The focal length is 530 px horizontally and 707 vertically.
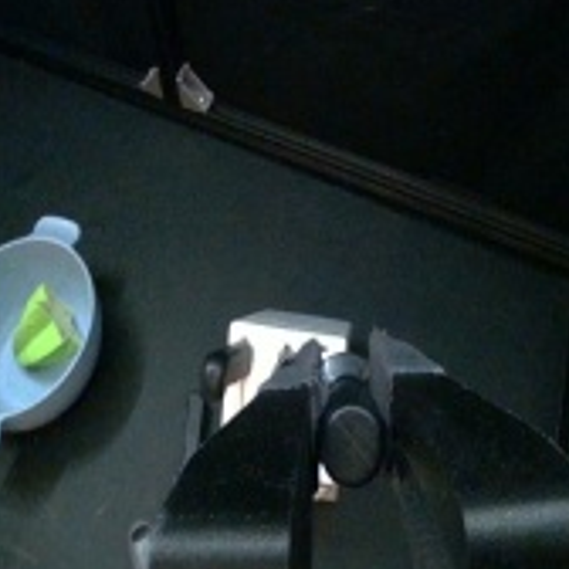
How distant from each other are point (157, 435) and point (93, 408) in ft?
0.198

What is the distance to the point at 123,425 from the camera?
443 mm

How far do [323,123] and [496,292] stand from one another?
19.9cm

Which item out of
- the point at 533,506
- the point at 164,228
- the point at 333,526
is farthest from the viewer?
the point at 164,228

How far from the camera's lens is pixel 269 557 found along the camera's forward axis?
7.2 centimetres

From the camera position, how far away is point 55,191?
22.02 inches

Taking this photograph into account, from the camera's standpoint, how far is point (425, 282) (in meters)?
0.473

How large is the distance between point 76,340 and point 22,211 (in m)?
0.158

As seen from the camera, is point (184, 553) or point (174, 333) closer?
point (184, 553)

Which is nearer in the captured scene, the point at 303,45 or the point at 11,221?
the point at 303,45

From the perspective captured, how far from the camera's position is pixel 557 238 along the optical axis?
0.457m

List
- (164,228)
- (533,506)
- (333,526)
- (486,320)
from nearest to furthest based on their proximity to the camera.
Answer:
1. (533,506)
2. (333,526)
3. (486,320)
4. (164,228)

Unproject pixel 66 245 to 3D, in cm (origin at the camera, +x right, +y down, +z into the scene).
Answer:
(-18.1, -2.4, 45.4)

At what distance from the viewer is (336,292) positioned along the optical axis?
1.566 ft

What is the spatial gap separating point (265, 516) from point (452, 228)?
0.451m

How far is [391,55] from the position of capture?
424mm

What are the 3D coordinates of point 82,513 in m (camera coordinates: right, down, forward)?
(-0.154, 0.132, 0.415)

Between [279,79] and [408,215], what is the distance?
155 millimetres

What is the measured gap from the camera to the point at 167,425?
43.9cm

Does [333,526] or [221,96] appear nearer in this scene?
[333,526]

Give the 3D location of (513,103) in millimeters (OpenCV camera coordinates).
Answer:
(176, -104, 398)

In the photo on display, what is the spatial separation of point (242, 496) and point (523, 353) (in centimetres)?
41.1

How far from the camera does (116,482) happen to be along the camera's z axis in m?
0.422
